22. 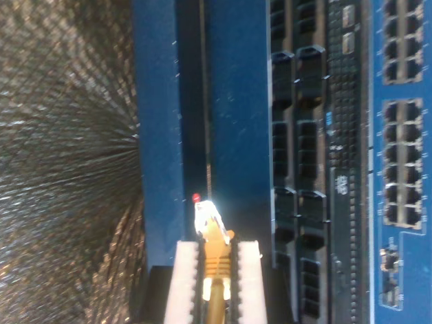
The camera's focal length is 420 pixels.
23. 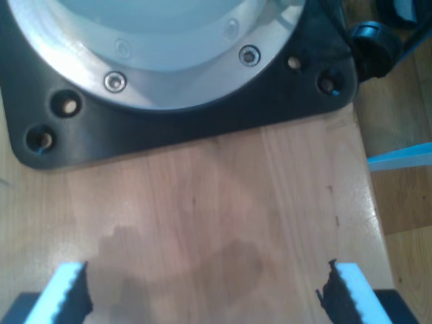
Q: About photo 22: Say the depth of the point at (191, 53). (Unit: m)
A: Close to 0.444 m.
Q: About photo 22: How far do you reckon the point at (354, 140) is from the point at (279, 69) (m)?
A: Somewhere around 0.088 m.
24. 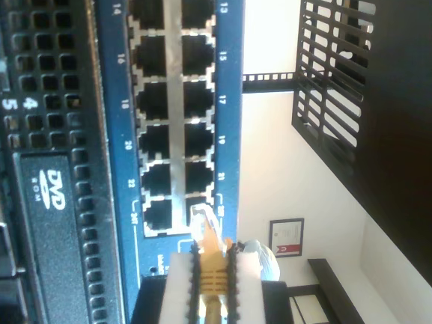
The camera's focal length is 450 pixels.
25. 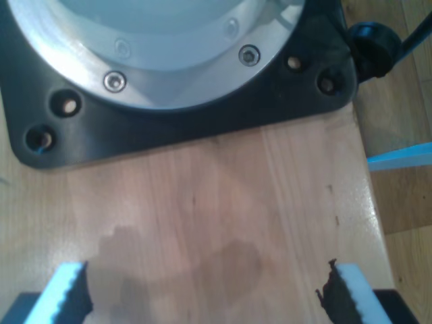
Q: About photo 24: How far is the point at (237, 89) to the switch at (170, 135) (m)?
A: ~0.027 m
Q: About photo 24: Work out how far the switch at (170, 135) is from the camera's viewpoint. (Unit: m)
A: Roughly 0.151 m.
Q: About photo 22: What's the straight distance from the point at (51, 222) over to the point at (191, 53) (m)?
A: approx 0.221 m
